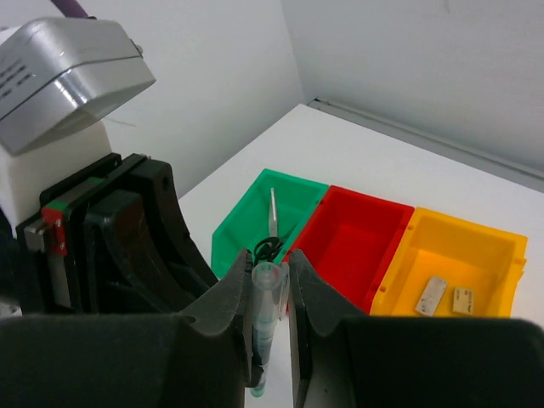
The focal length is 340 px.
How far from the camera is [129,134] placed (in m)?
0.653

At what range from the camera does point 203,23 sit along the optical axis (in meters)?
0.643

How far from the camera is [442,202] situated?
19.70 inches

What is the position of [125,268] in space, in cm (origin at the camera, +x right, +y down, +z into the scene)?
(-5.8, 2.4, 12.9)

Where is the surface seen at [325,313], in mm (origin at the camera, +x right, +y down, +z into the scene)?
(12, 25, 79)

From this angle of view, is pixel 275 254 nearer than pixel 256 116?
Yes

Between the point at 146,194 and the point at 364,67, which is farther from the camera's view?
the point at 364,67

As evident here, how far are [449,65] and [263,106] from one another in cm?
43.1

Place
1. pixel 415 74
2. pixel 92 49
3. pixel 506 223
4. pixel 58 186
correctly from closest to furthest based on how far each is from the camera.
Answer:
pixel 92 49 < pixel 58 186 < pixel 506 223 < pixel 415 74

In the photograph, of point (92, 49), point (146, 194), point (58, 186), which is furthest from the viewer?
point (146, 194)

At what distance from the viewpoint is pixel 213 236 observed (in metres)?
0.485

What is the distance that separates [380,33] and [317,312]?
2.071ft

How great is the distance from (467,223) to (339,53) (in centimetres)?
46.5

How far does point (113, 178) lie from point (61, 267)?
1.59 inches

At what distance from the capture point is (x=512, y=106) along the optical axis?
0.495 meters

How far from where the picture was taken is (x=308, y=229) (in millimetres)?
440

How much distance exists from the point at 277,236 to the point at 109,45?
1.411ft

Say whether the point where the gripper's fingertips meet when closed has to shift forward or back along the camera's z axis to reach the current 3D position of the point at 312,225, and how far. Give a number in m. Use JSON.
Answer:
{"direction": "forward", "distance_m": 0.297}

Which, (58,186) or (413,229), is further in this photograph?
(413,229)

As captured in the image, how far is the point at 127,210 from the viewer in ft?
0.423

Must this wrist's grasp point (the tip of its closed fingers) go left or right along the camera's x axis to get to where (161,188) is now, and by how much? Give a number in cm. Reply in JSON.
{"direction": "left", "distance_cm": 5.2}

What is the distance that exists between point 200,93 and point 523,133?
0.591 metres

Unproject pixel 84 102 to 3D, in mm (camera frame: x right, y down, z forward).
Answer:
(-55, -30, 94)

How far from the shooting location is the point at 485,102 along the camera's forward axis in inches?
20.58

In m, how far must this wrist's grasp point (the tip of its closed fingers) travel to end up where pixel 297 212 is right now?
0.414

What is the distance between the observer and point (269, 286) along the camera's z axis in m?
0.121

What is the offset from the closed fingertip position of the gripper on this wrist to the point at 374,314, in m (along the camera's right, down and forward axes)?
(0.108, 0.093, 0.210)
